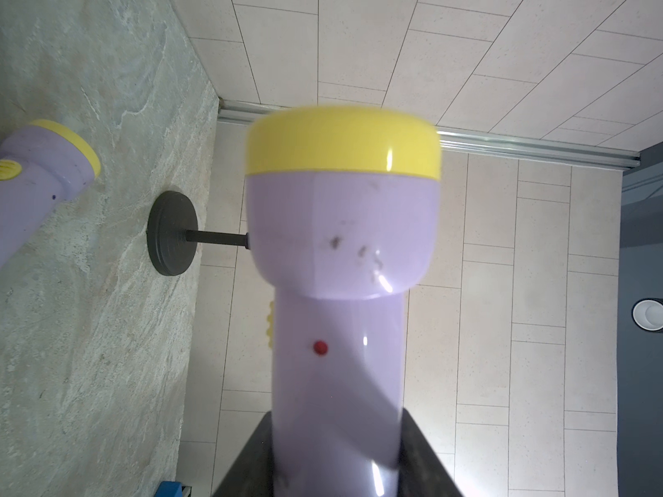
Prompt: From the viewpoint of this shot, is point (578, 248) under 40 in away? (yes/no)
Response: yes

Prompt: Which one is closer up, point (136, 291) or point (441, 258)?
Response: point (136, 291)

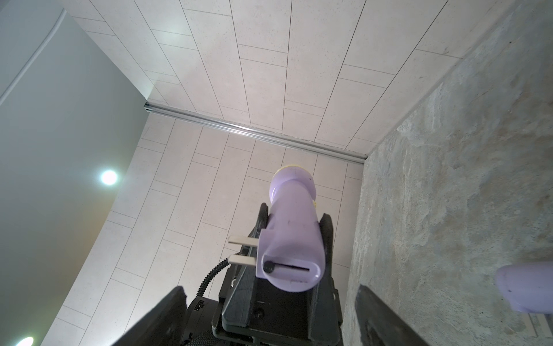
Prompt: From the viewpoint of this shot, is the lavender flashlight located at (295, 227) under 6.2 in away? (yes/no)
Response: yes

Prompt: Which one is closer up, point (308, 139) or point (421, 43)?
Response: point (421, 43)

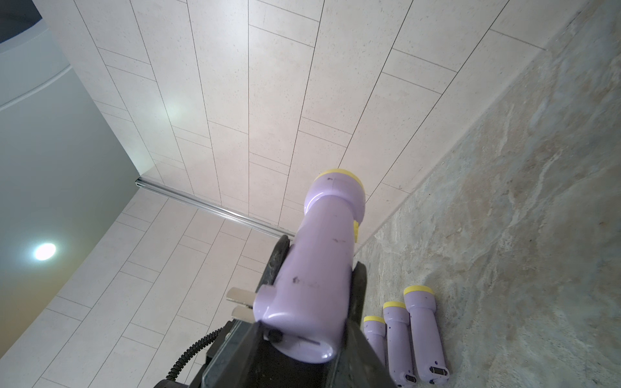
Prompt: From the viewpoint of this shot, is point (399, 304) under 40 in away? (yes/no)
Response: yes

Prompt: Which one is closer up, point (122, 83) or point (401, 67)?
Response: point (401, 67)

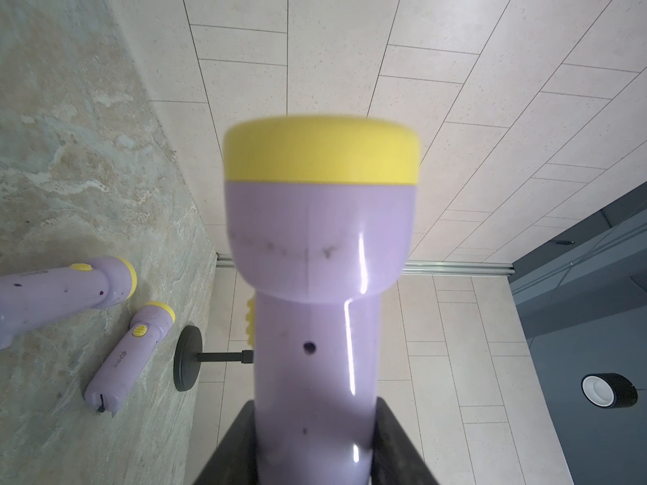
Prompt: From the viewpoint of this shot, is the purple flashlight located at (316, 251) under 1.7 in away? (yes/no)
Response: no

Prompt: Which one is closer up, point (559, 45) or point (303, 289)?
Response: point (303, 289)

